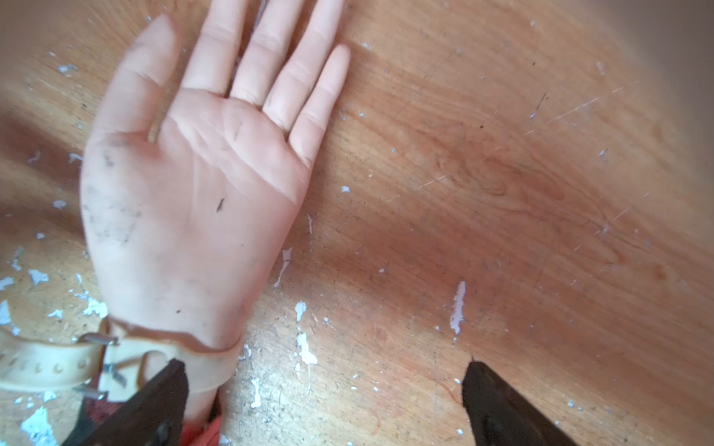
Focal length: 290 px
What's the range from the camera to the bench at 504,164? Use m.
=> 0.182 meters
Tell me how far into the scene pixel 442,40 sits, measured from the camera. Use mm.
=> 172 millimeters
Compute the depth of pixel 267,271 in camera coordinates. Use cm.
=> 13.0 centimeters
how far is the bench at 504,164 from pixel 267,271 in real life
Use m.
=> 0.148 meters
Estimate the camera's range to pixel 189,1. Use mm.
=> 141 millimeters
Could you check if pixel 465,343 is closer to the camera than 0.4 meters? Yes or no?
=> yes
